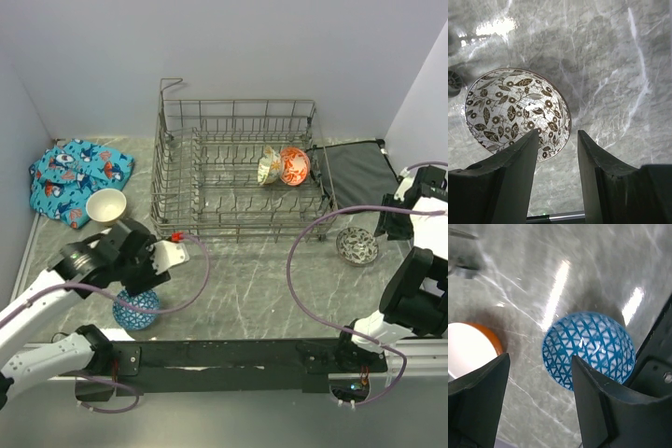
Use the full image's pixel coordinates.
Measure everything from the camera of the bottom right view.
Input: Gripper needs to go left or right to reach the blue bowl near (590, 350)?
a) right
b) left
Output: a
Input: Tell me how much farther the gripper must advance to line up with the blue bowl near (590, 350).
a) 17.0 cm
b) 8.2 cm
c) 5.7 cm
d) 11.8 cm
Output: b
